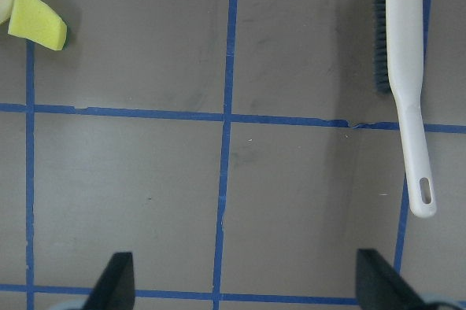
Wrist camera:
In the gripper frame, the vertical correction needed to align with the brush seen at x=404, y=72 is 9.5 cm up.
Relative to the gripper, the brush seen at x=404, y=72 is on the right.
